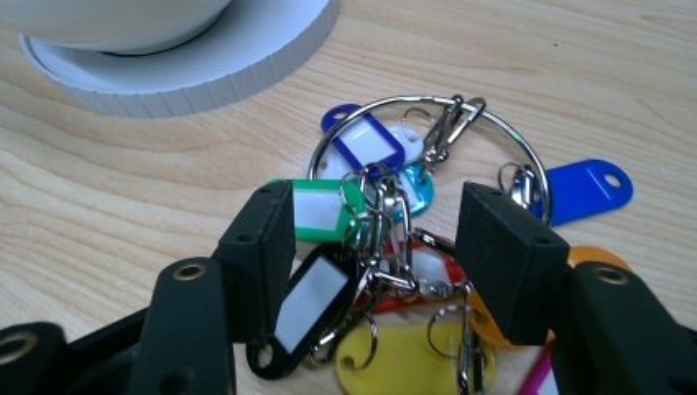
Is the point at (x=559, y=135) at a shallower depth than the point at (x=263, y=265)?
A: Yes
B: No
B: No
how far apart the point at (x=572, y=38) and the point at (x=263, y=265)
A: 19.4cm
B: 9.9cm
A: 19.4cm
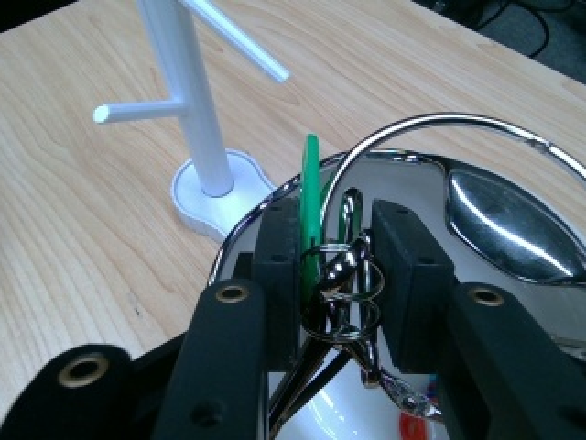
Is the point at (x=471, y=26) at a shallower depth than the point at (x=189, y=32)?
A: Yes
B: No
B: No
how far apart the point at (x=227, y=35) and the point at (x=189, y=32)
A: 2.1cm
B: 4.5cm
A: 2.1cm
